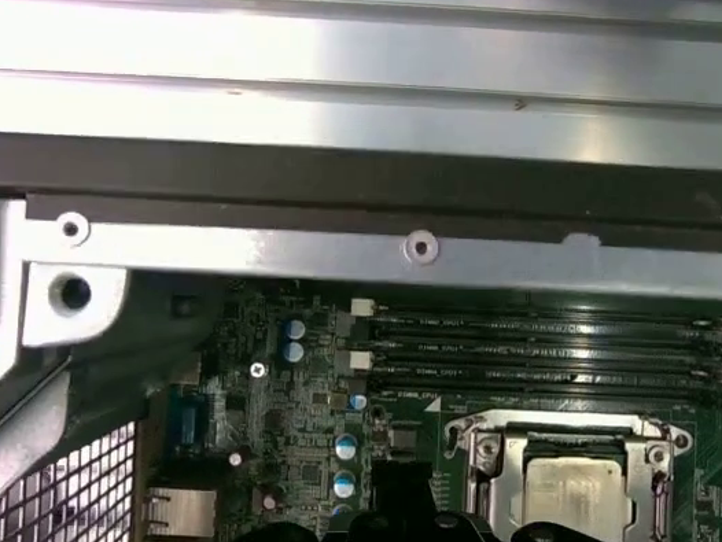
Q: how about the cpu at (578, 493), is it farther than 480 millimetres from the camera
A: Nope.
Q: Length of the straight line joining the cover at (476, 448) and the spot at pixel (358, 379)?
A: About 58 millimetres.
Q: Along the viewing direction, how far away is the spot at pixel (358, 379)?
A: About 205 millimetres.
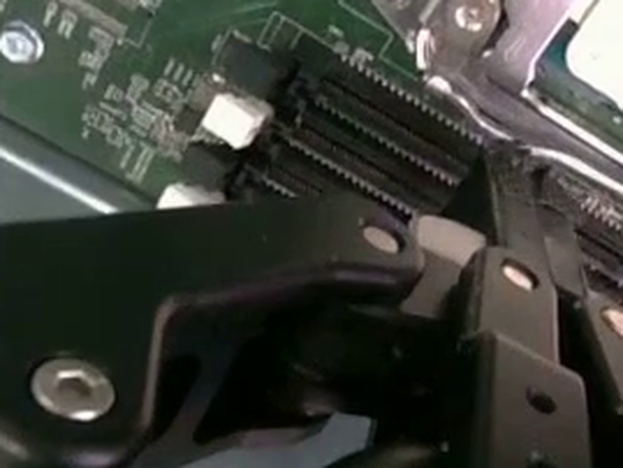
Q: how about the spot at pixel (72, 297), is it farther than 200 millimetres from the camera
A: Nope.
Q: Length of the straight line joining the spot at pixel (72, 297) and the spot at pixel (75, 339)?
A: About 5 millimetres.
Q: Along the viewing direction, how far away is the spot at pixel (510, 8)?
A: About 147 millimetres.
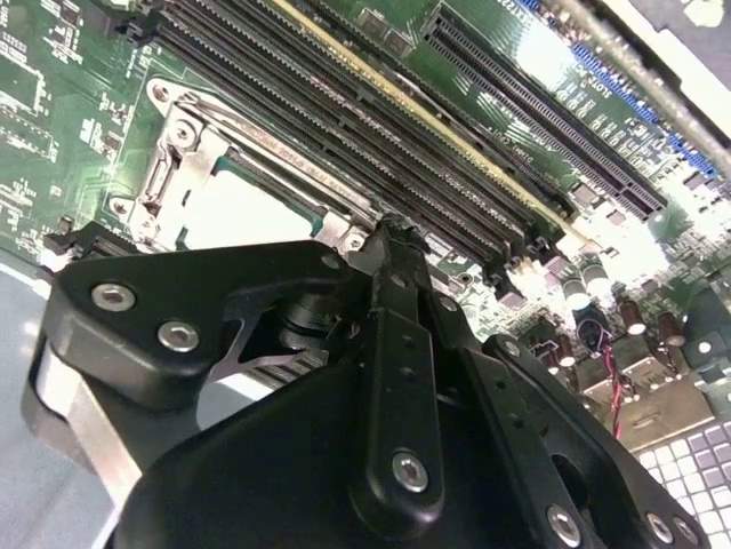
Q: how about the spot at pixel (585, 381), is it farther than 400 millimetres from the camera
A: Nope.
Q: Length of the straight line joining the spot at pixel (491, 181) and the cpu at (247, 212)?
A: About 85 millimetres.
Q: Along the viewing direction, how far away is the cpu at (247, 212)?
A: About 163 millimetres.
